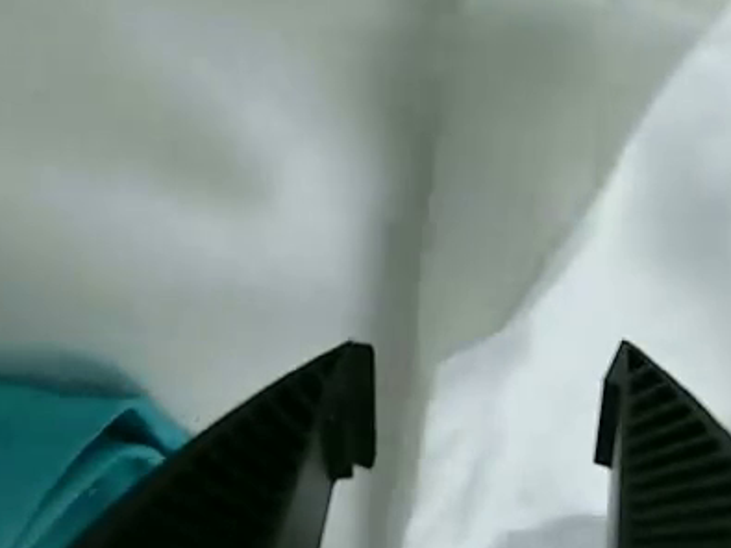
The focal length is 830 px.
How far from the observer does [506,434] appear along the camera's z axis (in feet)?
0.564

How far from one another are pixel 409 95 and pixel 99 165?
0.050m

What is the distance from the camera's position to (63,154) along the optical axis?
131 millimetres

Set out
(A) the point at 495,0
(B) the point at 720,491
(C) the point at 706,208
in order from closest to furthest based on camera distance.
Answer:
(B) the point at 720,491, (A) the point at 495,0, (C) the point at 706,208

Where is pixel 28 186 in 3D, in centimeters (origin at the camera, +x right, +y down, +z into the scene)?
(-5.3, -1.4, 13.5)

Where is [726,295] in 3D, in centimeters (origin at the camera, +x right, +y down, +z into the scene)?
(6.6, 0.4, 15.0)

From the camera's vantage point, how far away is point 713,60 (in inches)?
4.81

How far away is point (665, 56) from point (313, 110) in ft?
0.175

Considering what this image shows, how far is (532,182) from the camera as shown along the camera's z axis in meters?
0.135

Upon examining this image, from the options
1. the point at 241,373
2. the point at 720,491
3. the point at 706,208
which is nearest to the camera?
the point at 720,491

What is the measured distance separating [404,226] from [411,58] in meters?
0.030

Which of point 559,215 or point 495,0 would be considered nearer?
point 495,0

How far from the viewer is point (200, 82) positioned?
124 mm

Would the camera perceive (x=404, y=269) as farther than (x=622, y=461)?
Yes

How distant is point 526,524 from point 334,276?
0.083 metres

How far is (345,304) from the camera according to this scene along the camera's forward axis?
0.493 feet

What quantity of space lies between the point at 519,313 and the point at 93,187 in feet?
0.250

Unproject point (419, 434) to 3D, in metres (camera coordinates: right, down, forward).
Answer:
(0.011, 0.033, 0.171)

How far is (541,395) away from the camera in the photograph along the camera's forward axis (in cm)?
16.5

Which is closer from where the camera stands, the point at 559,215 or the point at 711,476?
the point at 711,476

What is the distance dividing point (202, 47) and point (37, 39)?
0.074 feet

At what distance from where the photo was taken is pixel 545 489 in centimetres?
18.3

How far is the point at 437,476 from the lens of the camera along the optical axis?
0.179 m
